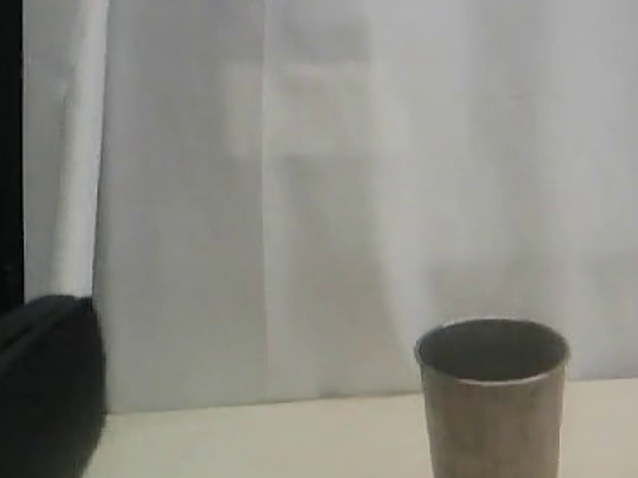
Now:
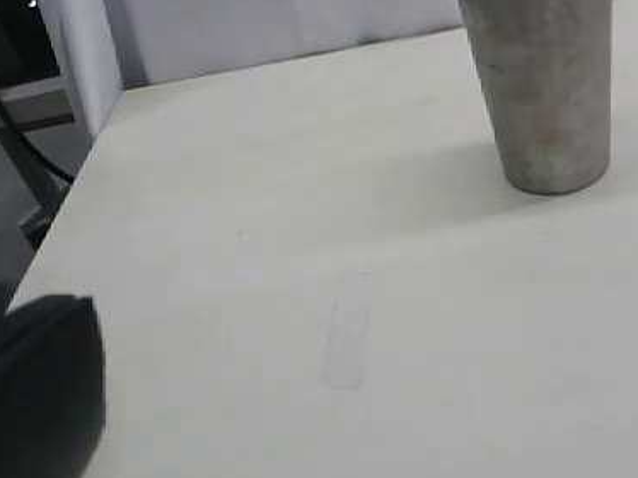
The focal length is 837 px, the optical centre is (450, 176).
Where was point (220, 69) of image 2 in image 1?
[184, 406]
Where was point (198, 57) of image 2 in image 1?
[165, 392]
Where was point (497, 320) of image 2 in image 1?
out of view
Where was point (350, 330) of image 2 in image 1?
out of view
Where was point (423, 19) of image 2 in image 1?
[386, 382]
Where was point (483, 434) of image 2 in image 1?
out of view
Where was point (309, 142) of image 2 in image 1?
out of view
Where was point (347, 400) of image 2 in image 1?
out of view
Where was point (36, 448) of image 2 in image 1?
on the gripper
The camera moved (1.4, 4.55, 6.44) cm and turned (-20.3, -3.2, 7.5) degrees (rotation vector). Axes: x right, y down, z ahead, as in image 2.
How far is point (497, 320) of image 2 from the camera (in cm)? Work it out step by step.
Match in image 1: out of view, so can't triangulate
Depth by eye ≈ 39.1 cm
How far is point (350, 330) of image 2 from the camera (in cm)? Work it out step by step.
Match in image 1: out of view, so can't triangulate
Depth by eye ≈ 40.3 cm
